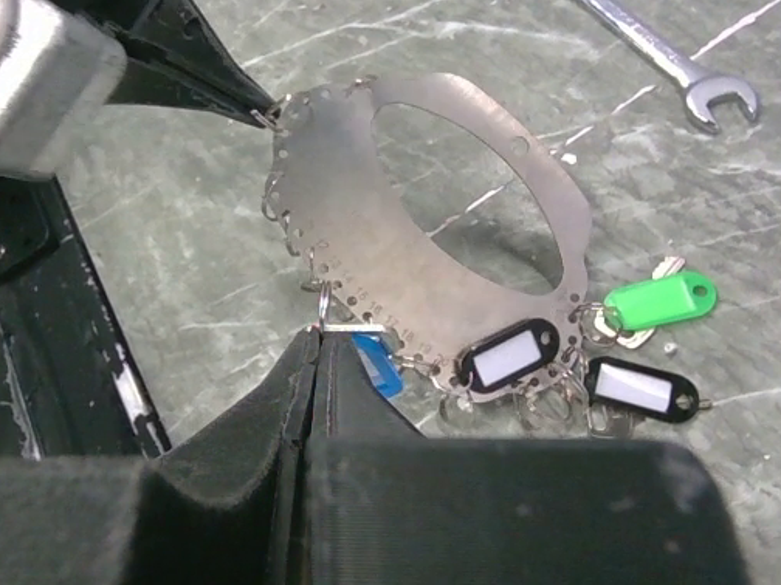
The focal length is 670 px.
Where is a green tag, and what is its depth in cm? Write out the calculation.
Position in the image: (651, 304)
Endpoints: (608, 312), (715, 289)
Span in pixels = √((715 - 608)² + (312 - 289)²) = 109 px
Actual span ≈ 4.8 cm
Depth = focal length × actual span / span in pixels = 670 × 4.8 / 109 = 29.5 cm
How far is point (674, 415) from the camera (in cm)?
28.3
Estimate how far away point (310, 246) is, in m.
0.299
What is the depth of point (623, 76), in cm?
36.7
